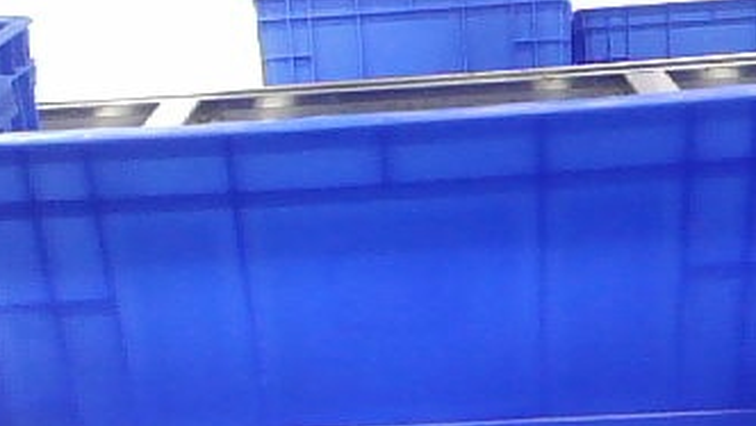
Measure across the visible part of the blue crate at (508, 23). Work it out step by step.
True span ≈ 41.8 cm
Edges: (260, 41), (569, 20)
Span in pixels = √((569 − 260)² + (41 − 20)²) = 310 px
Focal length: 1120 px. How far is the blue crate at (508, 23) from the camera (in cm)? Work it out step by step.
Distance from the camera = focal length × true span / span in pixels = 1120 × 41.8 / 310 = 151.0 cm
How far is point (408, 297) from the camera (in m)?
0.525
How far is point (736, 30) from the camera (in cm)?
181.3
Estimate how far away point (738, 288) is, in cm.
52.0
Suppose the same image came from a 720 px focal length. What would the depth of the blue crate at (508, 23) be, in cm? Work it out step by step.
Distance from the camera = focal length × true span / span in pixels = 720 × 41.8 / 310 = 97.1 cm
